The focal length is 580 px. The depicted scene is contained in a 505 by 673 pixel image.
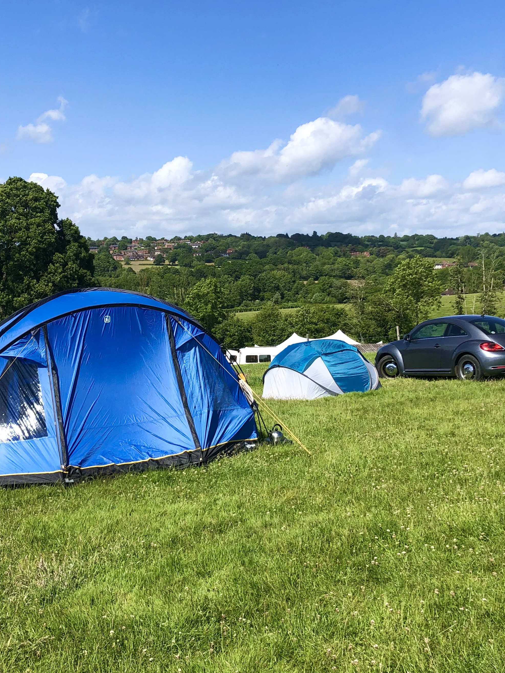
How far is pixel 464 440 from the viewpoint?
905cm

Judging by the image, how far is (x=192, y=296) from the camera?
70.4 meters

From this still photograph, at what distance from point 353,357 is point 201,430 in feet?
24.3

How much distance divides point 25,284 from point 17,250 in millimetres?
2150

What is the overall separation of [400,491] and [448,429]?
132 inches

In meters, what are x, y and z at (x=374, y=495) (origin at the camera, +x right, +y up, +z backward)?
(1.33, -1.73, -6.71)

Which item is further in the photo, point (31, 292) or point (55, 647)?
point (31, 292)

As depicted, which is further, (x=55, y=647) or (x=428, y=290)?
(x=428, y=290)

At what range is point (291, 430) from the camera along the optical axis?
10.4 metres

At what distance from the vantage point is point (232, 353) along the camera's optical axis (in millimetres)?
68745

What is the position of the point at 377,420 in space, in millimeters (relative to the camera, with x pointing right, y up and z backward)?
(2274, -1515, -11073)

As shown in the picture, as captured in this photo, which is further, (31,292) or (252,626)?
(31,292)

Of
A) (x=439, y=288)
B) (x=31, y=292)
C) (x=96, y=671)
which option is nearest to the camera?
(x=96, y=671)

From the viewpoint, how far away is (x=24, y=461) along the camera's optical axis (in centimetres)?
790

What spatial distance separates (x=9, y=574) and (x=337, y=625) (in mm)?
2751

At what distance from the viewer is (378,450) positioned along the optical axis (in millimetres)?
8732

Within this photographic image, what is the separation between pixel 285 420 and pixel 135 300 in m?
4.16

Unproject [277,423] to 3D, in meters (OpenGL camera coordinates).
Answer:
(0.43, -1.55, -10.80)

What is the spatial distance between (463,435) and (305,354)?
6.44m

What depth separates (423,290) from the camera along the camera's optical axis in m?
76.0

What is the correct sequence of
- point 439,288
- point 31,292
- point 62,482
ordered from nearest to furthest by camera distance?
point 62,482, point 31,292, point 439,288

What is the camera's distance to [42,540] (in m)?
5.82

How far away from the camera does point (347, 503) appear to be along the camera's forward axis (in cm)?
652
